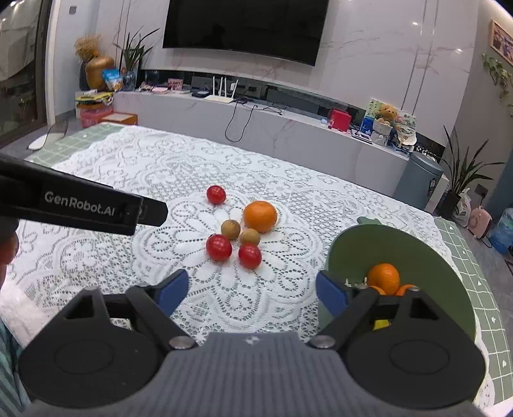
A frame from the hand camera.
To be horizontally centred in the photo, the green bowl at x=365, y=245 would need to move left.
To get to the spot where the green bowl at x=365, y=245 is, the red fruit at x=216, y=194 should go, by the camera's axes, 0.194 metres to the right, 0.069 metres down and 0.105 metres back.
Moving the orange at x=260, y=216 over to the green bowl at x=365, y=245 requires a horizontal shift in the frame to the right.
The horizontal direction the red tomato at x=218, y=246 must move in the image to reach the green bowl at x=365, y=245 is right.
